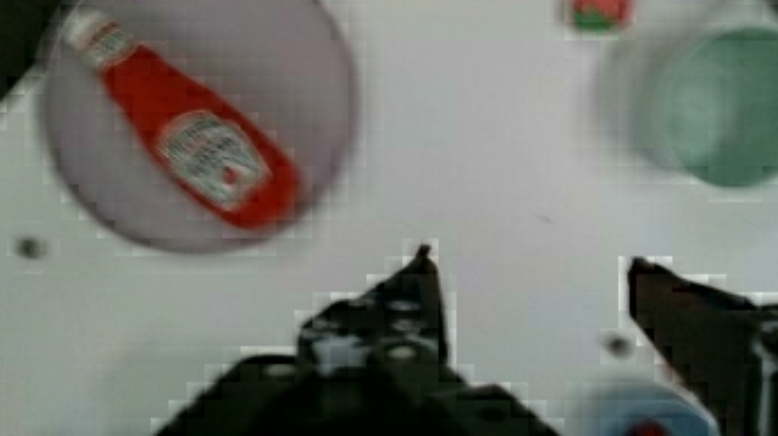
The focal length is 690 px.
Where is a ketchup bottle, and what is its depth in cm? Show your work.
Position in the image: (205, 144)
Opposite edges: (70, 20), (281, 215)
Size in the image = √((281 - 70)² + (215 - 20)²) = 287 px
Actual size ≈ 17.4 cm
Distance from the camera = focal length · actual size / size in the image = 690 · 17.4 / 287 = 41.8 cm
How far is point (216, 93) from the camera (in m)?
0.44
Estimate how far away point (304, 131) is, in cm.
44.3
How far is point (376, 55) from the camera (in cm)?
44.5
